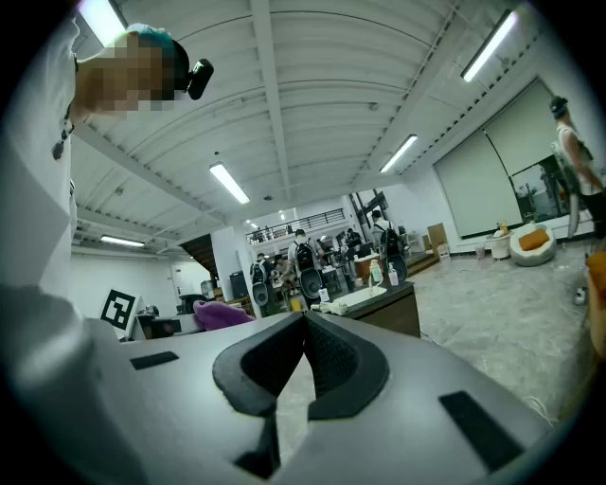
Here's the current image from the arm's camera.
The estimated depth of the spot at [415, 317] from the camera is 36.1 inches.
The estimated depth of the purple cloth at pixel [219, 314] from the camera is 7.3 inches.
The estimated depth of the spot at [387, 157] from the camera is 108.5 inches.
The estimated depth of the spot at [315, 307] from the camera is 43.0 inches.
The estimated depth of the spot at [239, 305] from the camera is 134.3 inches.
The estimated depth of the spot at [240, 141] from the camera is 62.5 inches.
